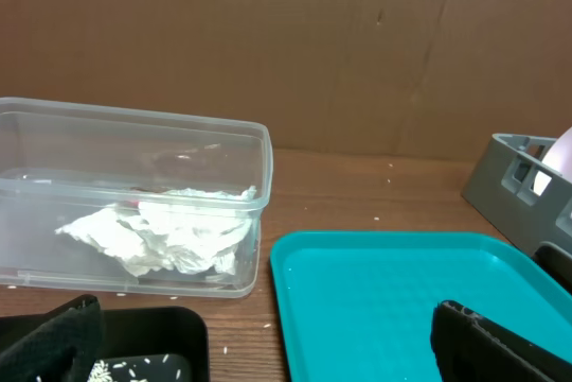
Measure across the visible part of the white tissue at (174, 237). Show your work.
Physical span ≈ 13.8 cm
Opposite edges: (78, 240), (244, 236)
Span in pixels = sqrt((244 - 78)^2 + (240 - 236)^2) = 166 px
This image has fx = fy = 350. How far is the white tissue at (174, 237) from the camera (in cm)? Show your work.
Depth = focal length * physical span / span in pixels = 350 * 13.8 / 166 = 29.1 cm
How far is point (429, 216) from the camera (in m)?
0.483
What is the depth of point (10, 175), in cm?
41.5
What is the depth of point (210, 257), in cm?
31.3
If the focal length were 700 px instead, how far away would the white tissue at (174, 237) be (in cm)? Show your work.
Depth = focal length * physical span / span in pixels = 700 * 13.8 / 166 = 58.2 cm
